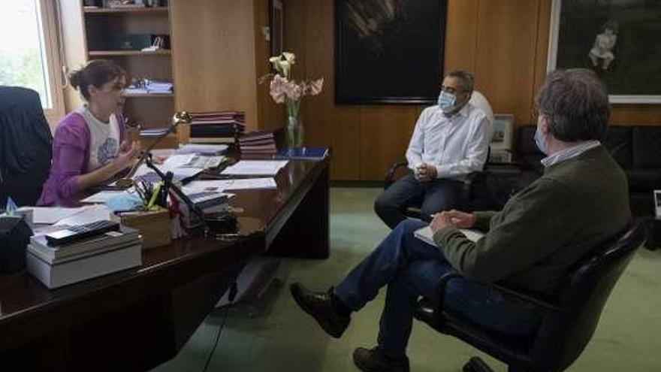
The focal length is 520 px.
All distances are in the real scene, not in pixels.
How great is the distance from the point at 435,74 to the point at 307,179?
279 centimetres

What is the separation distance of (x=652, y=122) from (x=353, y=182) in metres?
2.70

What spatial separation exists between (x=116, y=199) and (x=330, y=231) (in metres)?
2.38

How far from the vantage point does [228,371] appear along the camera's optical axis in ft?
6.61

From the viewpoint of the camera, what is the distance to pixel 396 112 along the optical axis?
488 cm

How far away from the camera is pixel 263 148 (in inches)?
114

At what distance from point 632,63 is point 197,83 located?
3579mm

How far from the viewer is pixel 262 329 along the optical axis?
2342mm

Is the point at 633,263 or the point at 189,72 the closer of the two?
the point at 633,263

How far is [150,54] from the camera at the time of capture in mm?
4113

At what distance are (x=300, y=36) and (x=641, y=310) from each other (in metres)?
3.56

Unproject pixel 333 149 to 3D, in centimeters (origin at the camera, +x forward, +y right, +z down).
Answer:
(507, 3, -36)

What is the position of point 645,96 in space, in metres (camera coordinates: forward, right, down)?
(4.46, 2.68, -0.76)

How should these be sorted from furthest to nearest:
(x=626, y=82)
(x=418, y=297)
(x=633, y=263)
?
(x=626, y=82) → (x=633, y=263) → (x=418, y=297)

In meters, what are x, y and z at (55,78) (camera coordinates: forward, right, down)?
(4.12, -2.16, -0.84)

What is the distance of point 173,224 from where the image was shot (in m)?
1.40

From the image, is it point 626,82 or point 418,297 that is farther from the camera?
point 626,82

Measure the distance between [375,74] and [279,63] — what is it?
200 cm

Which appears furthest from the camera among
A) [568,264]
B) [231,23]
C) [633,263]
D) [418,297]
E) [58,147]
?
[231,23]

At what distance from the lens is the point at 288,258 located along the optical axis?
3.20m

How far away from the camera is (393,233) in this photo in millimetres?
1865

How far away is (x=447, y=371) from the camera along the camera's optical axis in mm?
2023

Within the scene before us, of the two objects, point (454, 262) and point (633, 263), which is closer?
point (454, 262)
